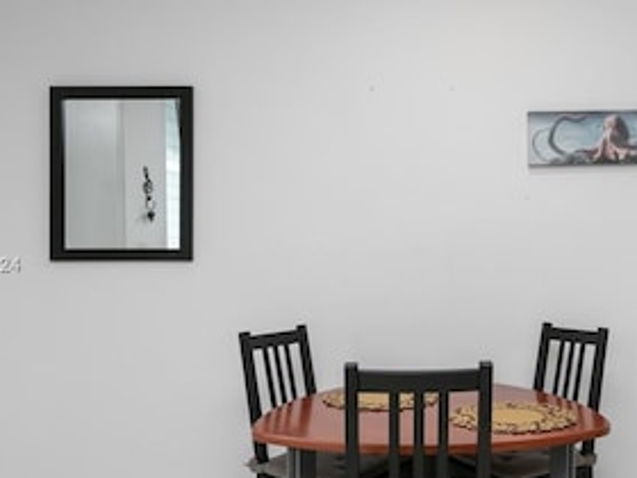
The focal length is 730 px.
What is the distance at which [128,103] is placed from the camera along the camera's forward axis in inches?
140

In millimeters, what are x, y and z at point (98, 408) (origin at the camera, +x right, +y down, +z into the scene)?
(-970, 780, 3561)

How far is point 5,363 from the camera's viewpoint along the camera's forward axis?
3640mm

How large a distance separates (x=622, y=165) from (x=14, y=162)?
9.07 ft

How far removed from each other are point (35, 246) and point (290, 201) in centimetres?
118

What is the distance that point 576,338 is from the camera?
2.82 m

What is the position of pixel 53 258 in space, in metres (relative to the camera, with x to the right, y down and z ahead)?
(-1.16, 0.09, 3.60)

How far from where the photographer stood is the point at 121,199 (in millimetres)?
3548

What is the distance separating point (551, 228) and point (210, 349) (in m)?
1.66

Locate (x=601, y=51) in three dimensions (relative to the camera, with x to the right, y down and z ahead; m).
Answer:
(1.29, -0.86, 3.19)

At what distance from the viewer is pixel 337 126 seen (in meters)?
3.40

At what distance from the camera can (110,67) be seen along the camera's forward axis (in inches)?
141

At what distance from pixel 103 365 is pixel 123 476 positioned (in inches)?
20.4

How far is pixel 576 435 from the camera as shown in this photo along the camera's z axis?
210cm

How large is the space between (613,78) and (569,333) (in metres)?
1.21

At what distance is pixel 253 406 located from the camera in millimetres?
2778

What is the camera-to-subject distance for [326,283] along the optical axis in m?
3.39

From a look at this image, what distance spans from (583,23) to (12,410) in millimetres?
3147
